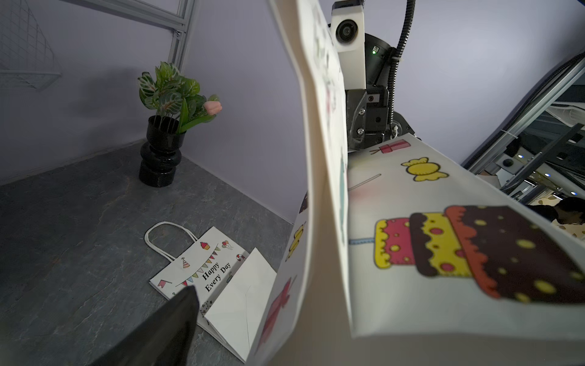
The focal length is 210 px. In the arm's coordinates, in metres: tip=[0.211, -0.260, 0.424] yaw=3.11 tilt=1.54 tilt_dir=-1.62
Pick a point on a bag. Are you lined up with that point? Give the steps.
Bag: at (411, 284)
Going straight down, the gripper lands: below the picture
Error right in the picture: about 0.020 m
Error up in the picture: about -0.015 m (measured parallel to the ground, though from here the point appears above the landing spot)
Picture right, in the arm's axes = (cos(yaw), sin(yaw)) = (cos(3.11), sin(3.11)) = (-1.000, 0.032)
Picture up, in the arm's axes = (-sin(yaw), cos(yaw)) = (-0.032, -1.000)
Move = error right * picture right + error up * picture up = 0.020 * (-1.000, 0.032) + (-0.015) * (-0.032, -1.000) = (-0.020, 0.016) m
Goal = tip + move = (0.211, -0.260) + (-0.020, 0.016) = (0.191, -0.244) m
Distance to move = sqrt((-0.020)^2 + 0.016^2) = 0.026 m
Lined up (within 0.02 m)? 0.026 >= 0.02, so no
